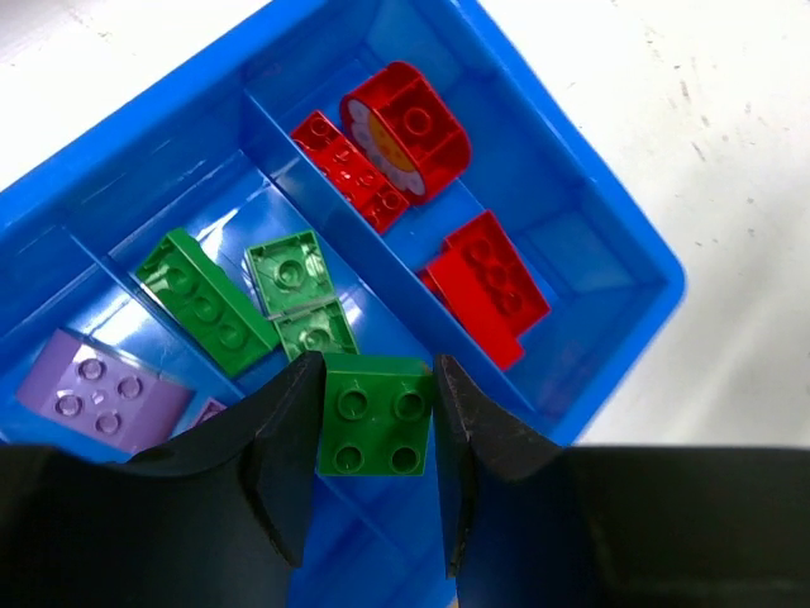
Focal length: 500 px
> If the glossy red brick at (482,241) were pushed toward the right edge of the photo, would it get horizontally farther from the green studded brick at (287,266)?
Yes.
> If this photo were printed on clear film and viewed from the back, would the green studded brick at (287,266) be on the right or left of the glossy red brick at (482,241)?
Right.
